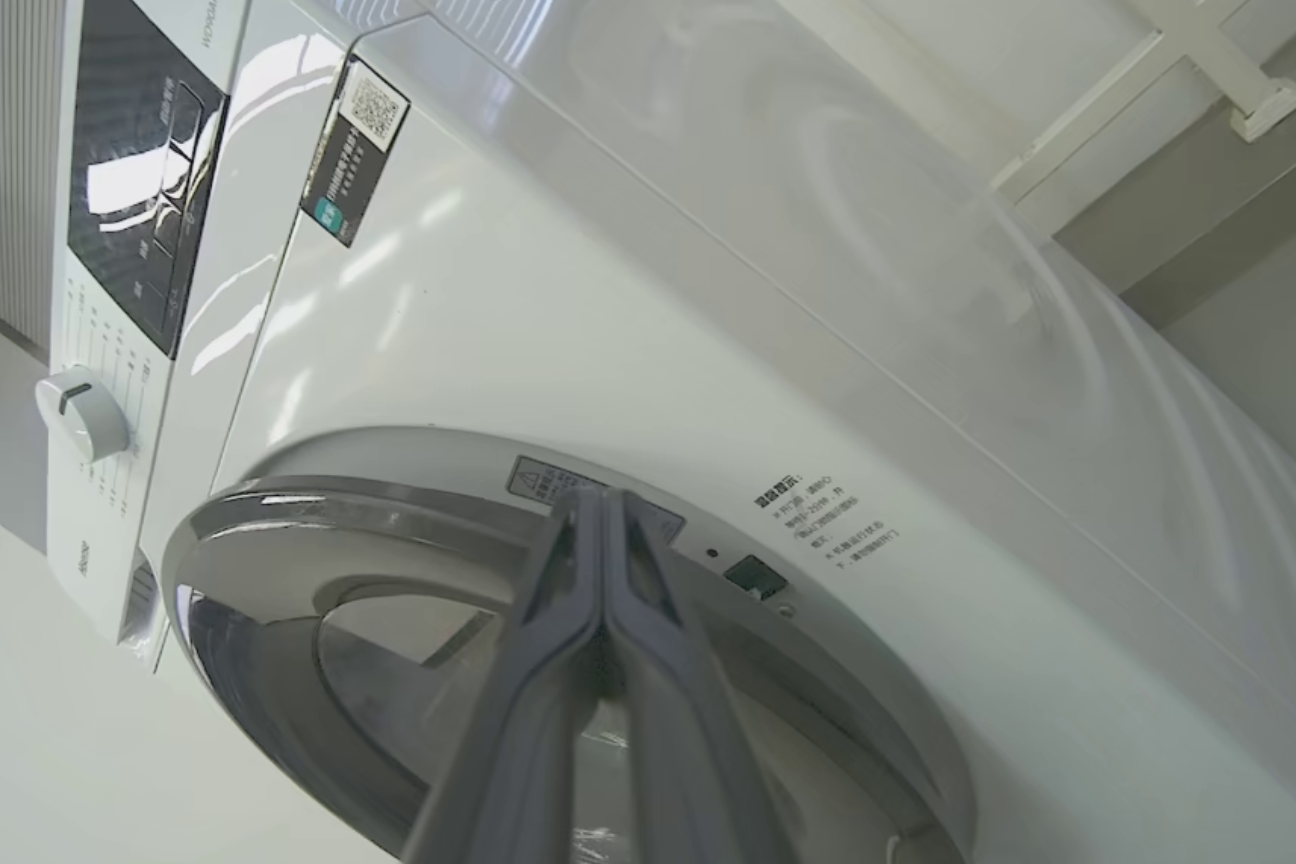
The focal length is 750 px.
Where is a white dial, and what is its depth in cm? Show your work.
Location: (79, 410)
Edge pixels: (53, 375), (113, 453)
Apparent size = sqrt((113 - 53)**2 + (453 - 375)**2) = 98 px
Physical size ~ 5.2 cm
Depth = focal length * physical size / apparent size = 750 * 5.2 / 98 = 39.8 cm
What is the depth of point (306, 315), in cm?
31.5
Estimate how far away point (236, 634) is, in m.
0.443
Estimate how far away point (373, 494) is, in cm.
29.9
